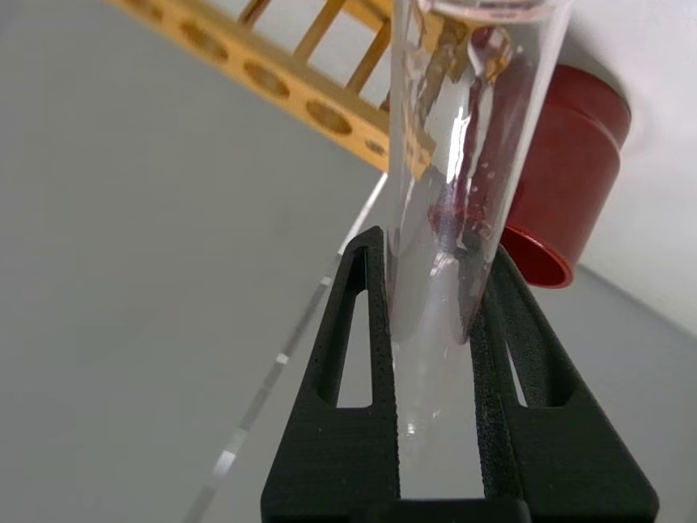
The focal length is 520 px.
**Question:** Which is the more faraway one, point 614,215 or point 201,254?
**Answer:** Point 201,254 is further.

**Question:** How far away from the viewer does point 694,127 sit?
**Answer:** Its depth is about 9.4 inches.

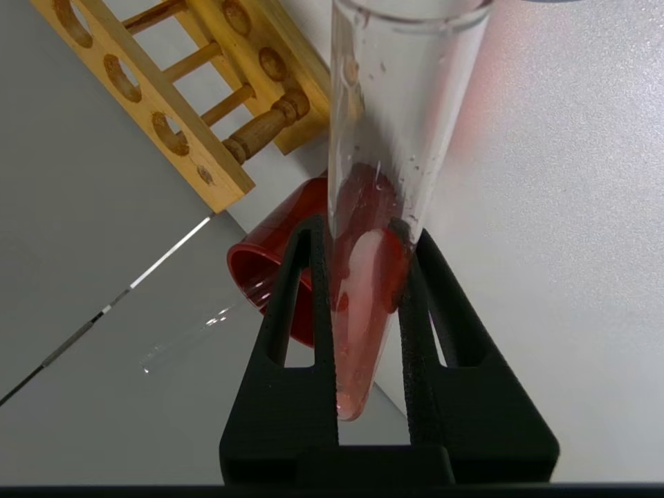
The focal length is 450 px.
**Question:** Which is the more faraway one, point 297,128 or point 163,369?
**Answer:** Point 163,369 is further.

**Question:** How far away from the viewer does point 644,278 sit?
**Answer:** Its depth is about 8.4 inches.

